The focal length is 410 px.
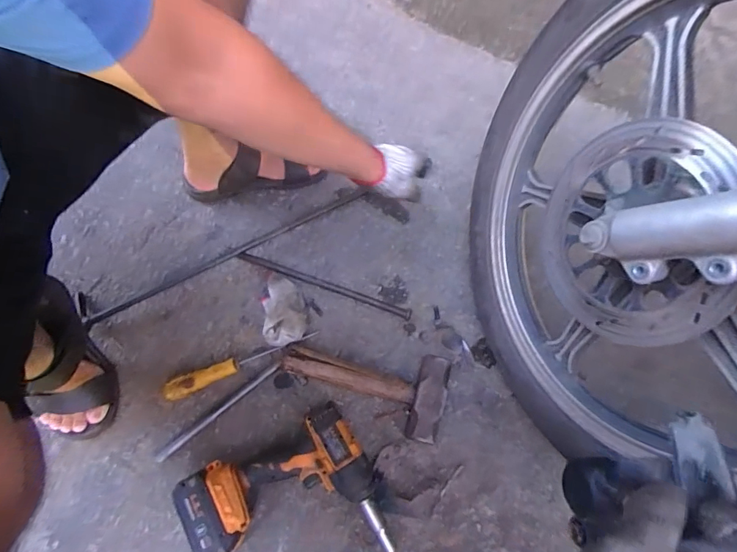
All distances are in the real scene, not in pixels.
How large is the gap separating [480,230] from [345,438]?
1.201 ft

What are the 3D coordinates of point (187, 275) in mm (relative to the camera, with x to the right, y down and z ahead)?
(-314, -2, 717)

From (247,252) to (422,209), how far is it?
32.6cm

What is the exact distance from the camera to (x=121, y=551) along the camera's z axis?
57.0cm

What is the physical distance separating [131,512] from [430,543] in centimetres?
42.9

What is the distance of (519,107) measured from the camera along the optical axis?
552 millimetres

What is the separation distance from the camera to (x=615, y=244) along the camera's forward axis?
0.37m

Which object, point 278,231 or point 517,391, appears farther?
point 278,231

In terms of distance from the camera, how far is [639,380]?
66.9 cm

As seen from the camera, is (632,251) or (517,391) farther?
(517,391)

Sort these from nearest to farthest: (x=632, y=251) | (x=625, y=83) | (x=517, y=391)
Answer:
(x=632, y=251), (x=517, y=391), (x=625, y=83)

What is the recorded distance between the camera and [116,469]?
2.020 feet

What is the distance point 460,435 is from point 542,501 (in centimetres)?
14.8

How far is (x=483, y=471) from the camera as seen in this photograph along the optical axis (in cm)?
61.5

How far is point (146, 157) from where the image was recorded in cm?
80.3

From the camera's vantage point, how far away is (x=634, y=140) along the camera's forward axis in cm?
39.5

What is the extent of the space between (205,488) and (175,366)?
205mm

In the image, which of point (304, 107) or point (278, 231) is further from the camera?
point (278, 231)

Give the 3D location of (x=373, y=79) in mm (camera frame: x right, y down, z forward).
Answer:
(10, -414, 872)

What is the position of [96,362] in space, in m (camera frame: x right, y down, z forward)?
(-0.424, 0.135, 0.644)

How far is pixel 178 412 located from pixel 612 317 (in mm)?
605

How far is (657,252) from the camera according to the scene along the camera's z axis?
34.1cm

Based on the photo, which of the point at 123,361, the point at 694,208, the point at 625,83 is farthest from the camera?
the point at 625,83
